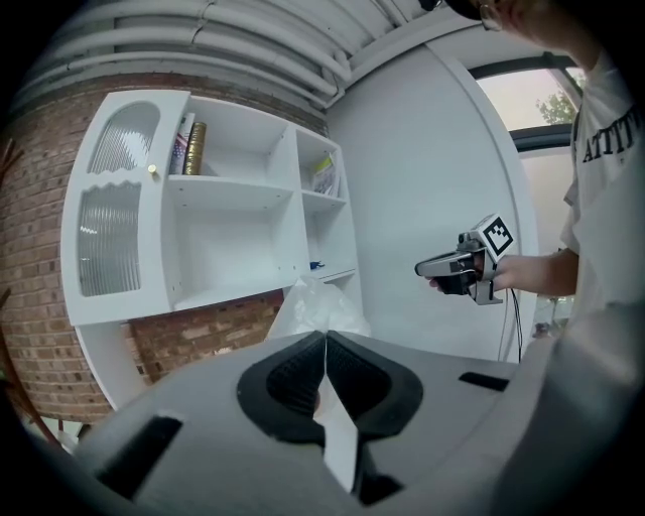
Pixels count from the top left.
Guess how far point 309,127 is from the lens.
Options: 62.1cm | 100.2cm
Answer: 100.2cm
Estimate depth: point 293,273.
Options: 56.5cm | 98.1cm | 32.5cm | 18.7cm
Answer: 56.5cm
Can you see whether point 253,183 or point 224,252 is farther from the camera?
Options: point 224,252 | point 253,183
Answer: point 224,252
